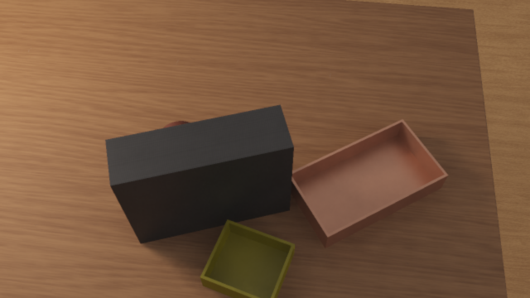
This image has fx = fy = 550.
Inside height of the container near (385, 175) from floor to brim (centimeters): 3.1
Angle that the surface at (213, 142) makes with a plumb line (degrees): 90
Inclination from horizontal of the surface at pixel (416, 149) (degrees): 89
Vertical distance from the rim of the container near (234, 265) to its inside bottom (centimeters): 2.7
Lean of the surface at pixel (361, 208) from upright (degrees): 90
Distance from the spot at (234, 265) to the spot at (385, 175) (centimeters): 22.9
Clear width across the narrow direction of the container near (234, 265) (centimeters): 7.0
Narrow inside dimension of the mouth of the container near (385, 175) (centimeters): 9.0
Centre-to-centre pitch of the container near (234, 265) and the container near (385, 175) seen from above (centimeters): 18.3
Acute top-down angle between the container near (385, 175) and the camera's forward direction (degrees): 63
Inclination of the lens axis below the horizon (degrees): 58
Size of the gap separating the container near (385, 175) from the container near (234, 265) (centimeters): 3.7
